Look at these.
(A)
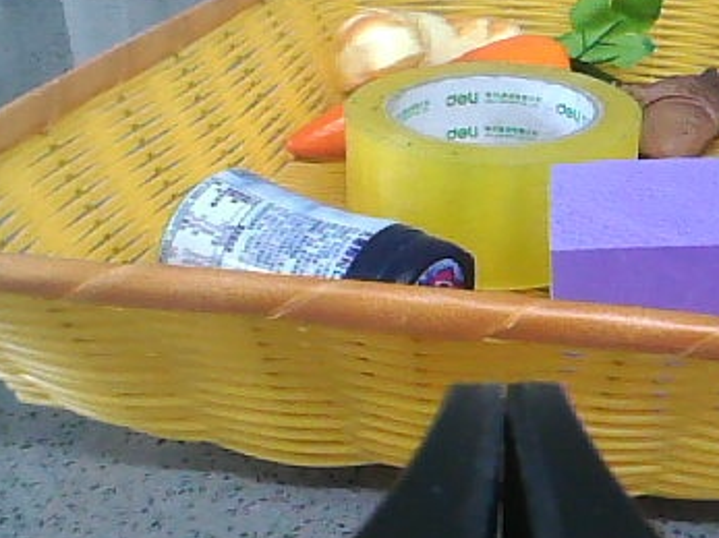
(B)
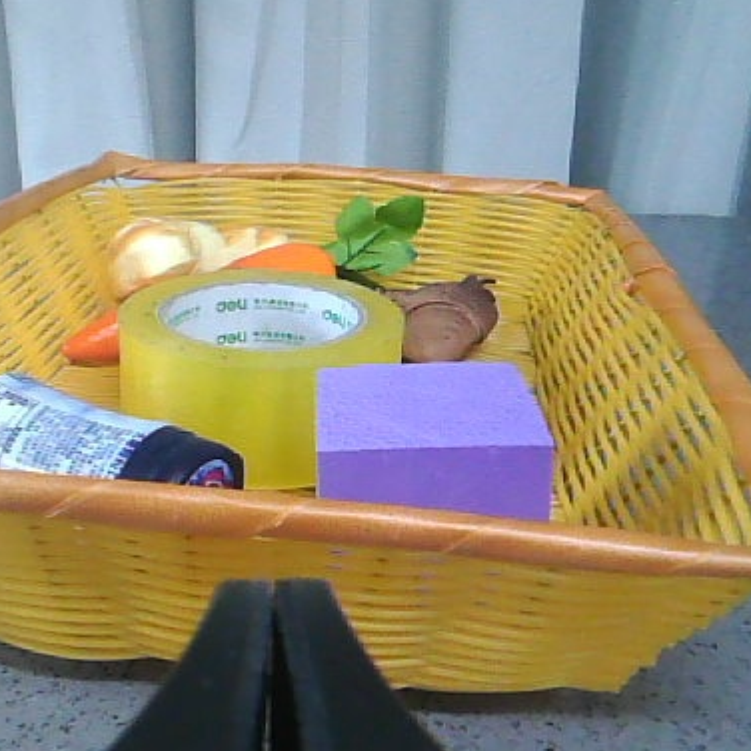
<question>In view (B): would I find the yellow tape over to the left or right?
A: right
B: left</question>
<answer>B</answer>
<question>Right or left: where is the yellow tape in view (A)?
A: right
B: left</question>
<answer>A</answer>
